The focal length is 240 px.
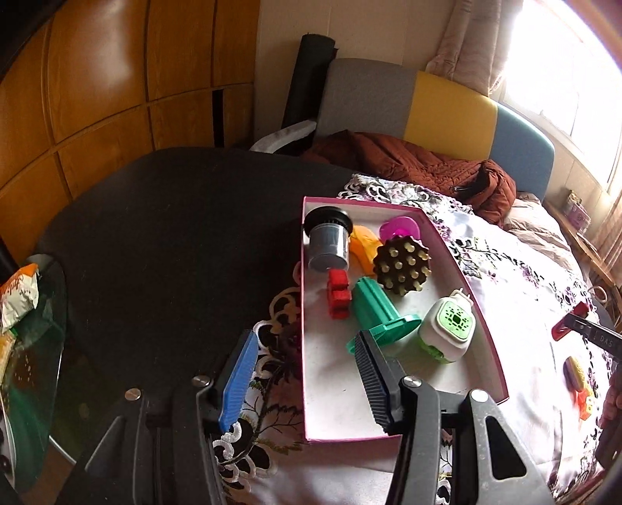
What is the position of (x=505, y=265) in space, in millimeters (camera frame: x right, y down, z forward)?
(369, -12, 327)

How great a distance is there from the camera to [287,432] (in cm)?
15.2

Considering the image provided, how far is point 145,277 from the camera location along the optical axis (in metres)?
0.250

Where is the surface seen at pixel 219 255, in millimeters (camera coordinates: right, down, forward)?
(-108, -19, 284)

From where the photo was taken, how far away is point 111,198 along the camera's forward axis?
386 millimetres

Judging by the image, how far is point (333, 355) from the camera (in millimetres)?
202

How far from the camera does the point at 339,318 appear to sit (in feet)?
0.749

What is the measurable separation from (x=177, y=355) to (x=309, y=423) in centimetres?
13.2

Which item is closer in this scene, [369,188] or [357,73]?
[369,188]

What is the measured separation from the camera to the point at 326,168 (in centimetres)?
49.4

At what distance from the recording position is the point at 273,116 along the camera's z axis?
1230mm

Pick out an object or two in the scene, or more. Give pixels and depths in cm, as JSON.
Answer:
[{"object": "pink box", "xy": [484, 330], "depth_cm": 19.4}, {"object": "black cap", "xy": [334, 217], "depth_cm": 26.2}, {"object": "dark round table", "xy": [175, 233], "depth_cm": 30.9}, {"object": "brown studded disc", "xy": [402, 266], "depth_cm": 23.1}, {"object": "red block", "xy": [338, 299], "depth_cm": 20.9}, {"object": "brown jacket", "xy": [428, 167], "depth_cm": 67.7}]

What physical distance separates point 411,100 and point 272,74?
2.726 ft

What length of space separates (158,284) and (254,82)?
1.429 meters

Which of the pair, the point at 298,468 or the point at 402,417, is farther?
the point at 298,468

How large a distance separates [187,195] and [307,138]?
765 millimetres

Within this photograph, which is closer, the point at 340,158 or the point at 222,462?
the point at 222,462

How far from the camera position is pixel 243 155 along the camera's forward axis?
0.530 metres
